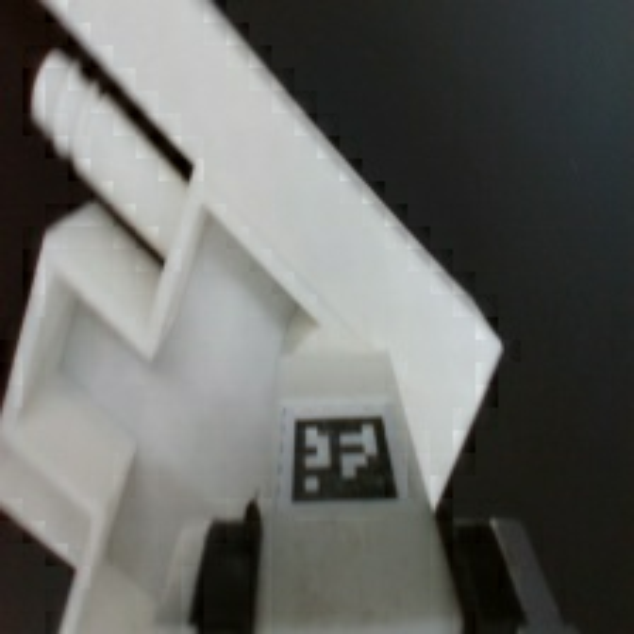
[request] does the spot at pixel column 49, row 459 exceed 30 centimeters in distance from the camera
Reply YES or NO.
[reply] NO.
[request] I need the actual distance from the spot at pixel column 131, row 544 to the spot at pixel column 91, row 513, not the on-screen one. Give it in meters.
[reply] About 0.034 meters.
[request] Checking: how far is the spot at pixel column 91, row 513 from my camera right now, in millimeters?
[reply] About 141 millimeters.
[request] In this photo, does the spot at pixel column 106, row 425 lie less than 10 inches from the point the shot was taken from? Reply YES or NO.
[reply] YES.
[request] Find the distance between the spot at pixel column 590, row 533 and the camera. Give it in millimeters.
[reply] About 176 millimeters.
